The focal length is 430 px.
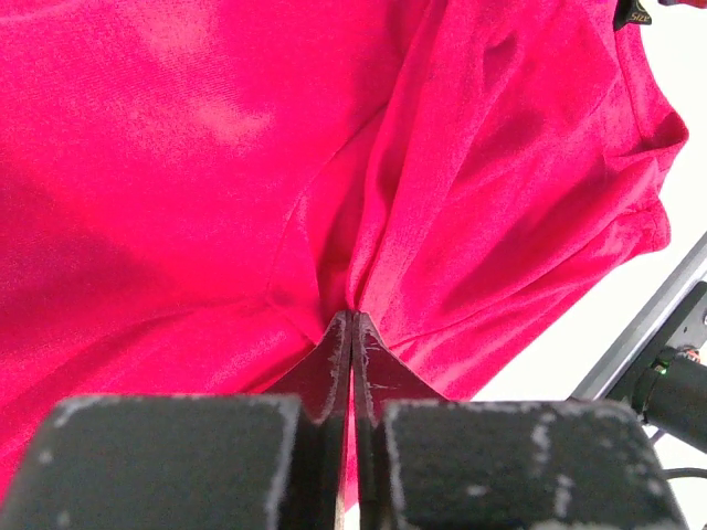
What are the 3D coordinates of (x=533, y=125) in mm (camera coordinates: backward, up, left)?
(-187, 62, -76)

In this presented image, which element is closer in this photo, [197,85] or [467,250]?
[197,85]

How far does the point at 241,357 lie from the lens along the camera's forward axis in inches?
6.10

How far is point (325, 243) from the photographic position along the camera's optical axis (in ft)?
0.52

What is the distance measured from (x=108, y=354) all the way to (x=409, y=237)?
0.11 meters

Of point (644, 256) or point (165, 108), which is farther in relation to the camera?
point (644, 256)

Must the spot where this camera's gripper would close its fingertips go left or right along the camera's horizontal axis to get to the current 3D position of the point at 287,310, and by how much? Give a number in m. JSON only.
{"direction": "left", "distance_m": 0.024}

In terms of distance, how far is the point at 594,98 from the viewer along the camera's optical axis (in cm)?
19.8

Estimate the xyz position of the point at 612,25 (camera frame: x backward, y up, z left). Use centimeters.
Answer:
(-21.1, 12.0, -12.6)

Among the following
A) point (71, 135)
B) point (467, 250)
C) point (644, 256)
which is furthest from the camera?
point (644, 256)

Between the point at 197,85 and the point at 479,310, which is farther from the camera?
the point at 479,310

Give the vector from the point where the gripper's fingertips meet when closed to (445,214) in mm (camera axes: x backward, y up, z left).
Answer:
(-37, 41, -40)

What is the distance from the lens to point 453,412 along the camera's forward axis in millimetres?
34

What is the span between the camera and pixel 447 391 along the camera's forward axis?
0.22 metres

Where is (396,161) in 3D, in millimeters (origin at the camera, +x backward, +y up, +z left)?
(-160, 40, -14)

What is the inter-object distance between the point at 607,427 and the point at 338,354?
72mm

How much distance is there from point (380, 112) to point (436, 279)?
0.259ft

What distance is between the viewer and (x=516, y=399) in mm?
272

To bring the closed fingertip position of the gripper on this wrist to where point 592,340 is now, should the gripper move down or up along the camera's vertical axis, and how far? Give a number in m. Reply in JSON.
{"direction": "down", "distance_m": 0.034}

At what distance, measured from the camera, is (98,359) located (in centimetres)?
13.2

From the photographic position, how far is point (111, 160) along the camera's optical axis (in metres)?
0.12

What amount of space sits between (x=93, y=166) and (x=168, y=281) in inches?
1.54

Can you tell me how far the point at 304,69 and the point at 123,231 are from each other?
74 mm

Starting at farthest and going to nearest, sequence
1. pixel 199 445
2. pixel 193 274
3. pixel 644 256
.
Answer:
pixel 644 256 → pixel 193 274 → pixel 199 445

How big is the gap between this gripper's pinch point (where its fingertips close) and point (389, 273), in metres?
0.03

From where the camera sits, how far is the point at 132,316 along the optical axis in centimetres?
13.3

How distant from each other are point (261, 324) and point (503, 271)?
0.405 ft
